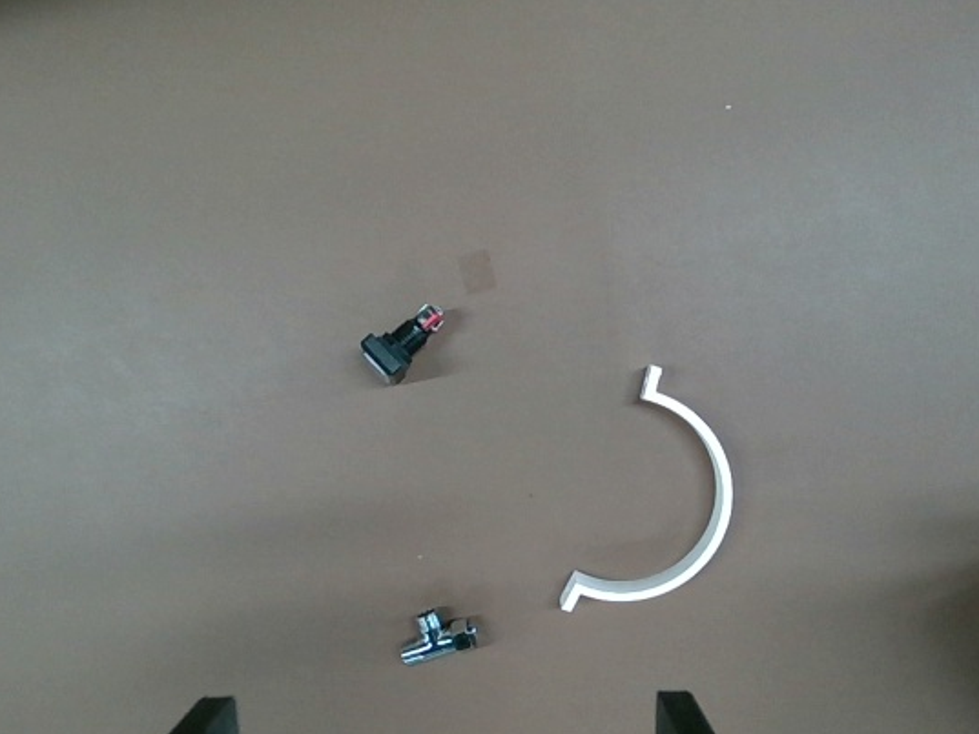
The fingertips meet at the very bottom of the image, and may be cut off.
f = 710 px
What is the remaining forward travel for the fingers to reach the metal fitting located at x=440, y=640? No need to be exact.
370 millimeters
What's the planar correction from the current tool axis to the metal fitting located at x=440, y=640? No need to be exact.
Left by 33 millimeters, down by 122 millimeters
